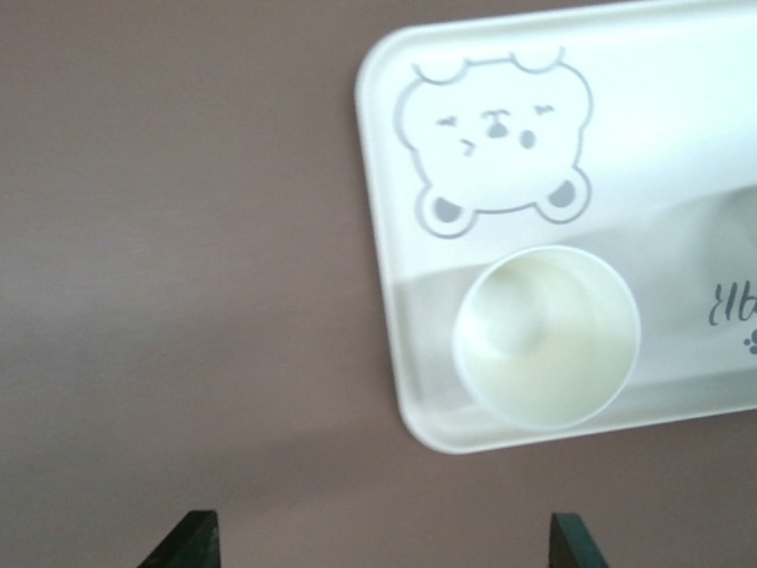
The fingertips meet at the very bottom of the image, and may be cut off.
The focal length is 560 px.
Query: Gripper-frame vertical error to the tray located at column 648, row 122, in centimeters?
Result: 16.1 centimeters up
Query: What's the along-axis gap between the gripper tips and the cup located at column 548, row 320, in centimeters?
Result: 15.2 centimeters
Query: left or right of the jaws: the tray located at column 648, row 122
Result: right
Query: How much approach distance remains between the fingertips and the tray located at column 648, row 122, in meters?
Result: 0.147 meters
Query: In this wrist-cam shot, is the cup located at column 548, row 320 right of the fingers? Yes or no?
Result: yes
